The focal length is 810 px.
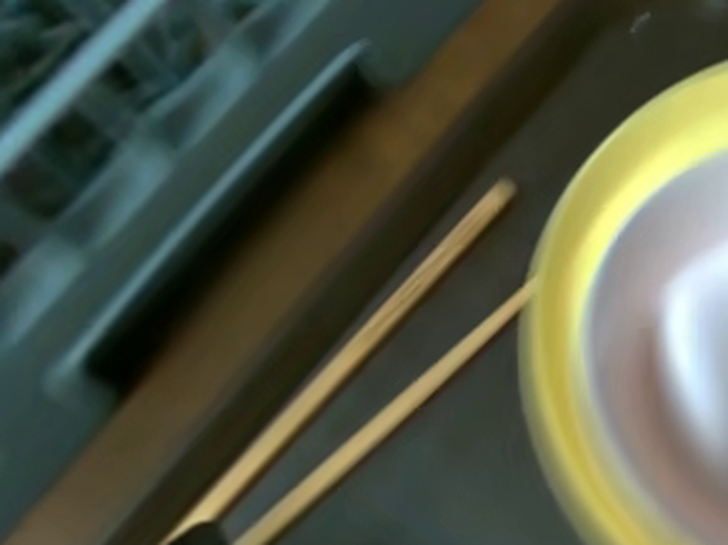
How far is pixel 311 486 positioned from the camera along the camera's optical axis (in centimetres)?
26.1

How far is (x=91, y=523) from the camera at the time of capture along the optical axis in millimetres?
288

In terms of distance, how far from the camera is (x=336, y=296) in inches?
11.24

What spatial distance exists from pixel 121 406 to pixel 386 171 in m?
0.125

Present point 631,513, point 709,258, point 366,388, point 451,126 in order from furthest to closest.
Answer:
point 451,126 > point 366,388 > point 709,258 > point 631,513

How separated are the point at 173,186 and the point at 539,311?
0.392ft

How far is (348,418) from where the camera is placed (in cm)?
26.8

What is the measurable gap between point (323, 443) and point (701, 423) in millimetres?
119

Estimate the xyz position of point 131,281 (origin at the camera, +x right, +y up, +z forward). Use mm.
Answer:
(-73, -3, 274)

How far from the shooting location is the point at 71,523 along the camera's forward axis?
0.952 feet

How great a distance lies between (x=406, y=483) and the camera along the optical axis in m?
0.256

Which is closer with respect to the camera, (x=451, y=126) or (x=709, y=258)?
(x=709, y=258)

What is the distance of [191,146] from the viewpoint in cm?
26.1

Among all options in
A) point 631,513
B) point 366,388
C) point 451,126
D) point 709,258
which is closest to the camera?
point 631,513

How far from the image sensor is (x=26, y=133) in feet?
0.728

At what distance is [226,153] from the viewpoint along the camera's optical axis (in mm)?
273

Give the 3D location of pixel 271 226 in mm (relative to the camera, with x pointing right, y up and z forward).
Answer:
(-32, 17, 307)

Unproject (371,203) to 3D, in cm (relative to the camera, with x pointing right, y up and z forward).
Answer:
(0.4, 2.5, 29.8)

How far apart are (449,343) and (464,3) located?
133 millimetres

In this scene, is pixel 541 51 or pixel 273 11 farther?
pixel 541 51

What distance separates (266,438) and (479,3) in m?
0.182

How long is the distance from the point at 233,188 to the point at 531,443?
0.131m

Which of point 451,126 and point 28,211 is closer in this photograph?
point 28,211
